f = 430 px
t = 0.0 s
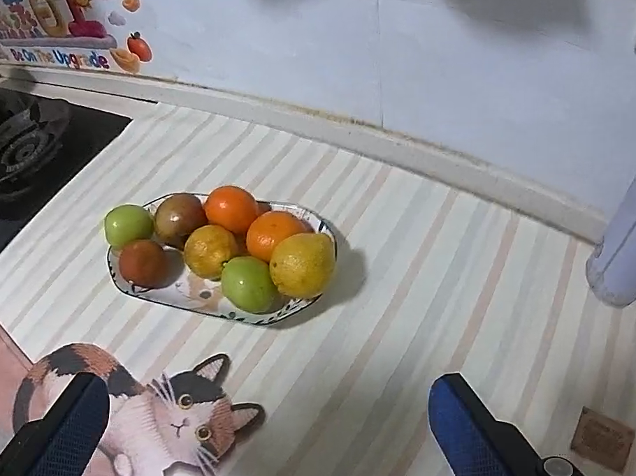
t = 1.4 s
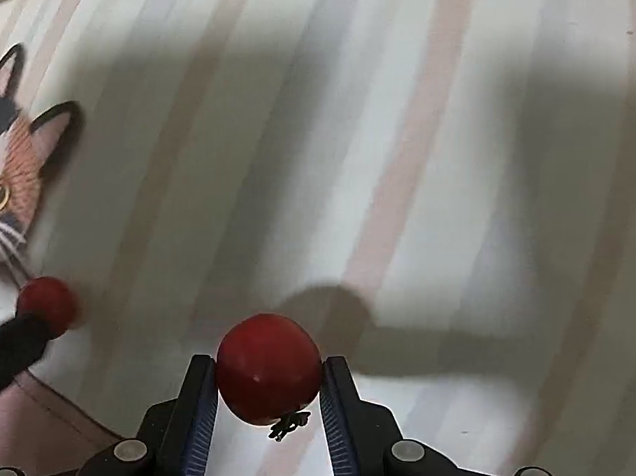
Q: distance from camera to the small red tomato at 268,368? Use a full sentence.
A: The small red tomato at 268,368 lies at roughly 4.4 inches from the camera.
